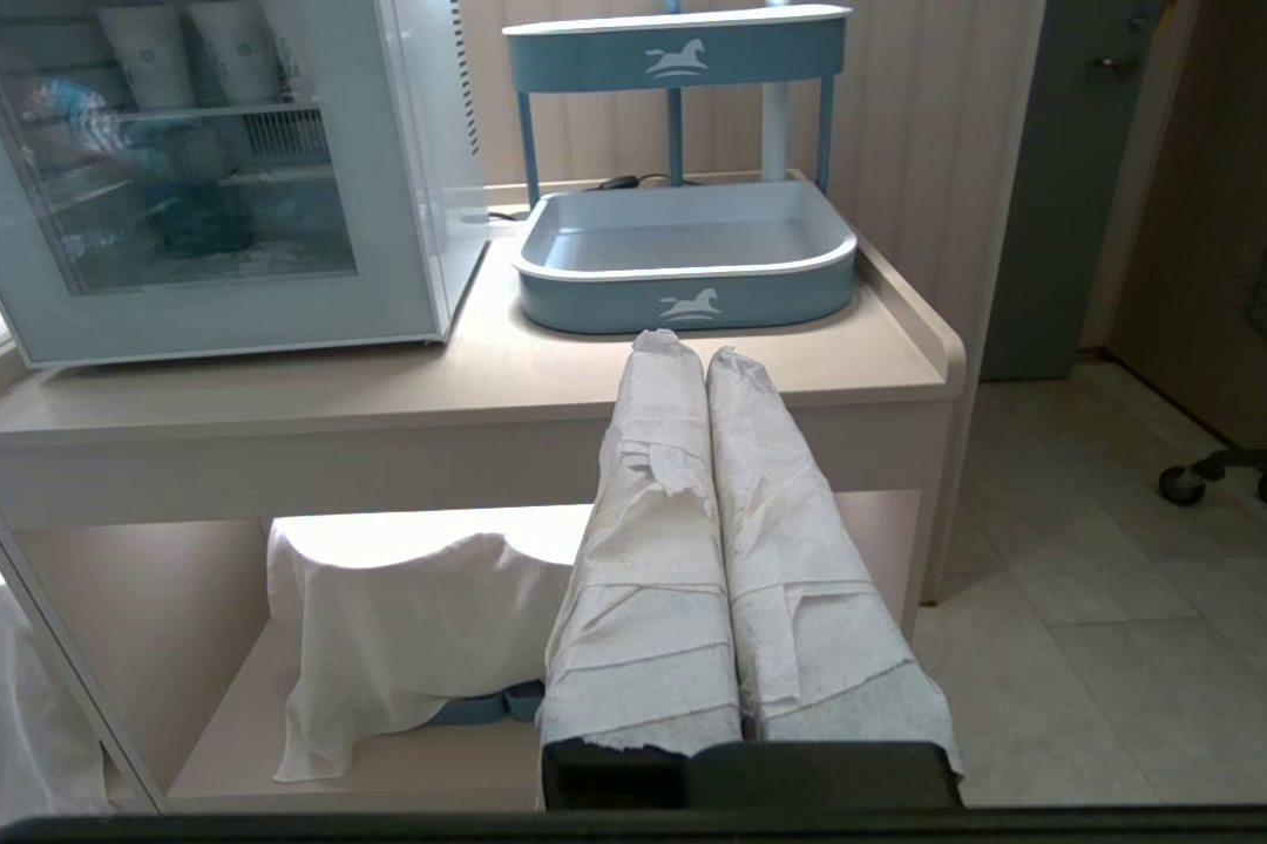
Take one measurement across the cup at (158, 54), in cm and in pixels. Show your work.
True span ≈ 5.1 cm
Endpoints: (119, 62), (184, 50)
Span in pixels = √((184 − 119)² + (62 − 50)²) = 66 px
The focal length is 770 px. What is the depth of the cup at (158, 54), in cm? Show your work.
Depth = focal length × true span / span in pixels = 770 × 5.1 / 66 = 59.5 cm
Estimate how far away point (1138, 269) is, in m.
2.38
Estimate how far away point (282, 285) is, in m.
0.67
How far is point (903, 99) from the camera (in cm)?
112.1
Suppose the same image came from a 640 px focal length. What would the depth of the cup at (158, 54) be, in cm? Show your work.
Depth = focal length × true span / span in pixels = 640 × 5.1 / 66 = 49.5 cm
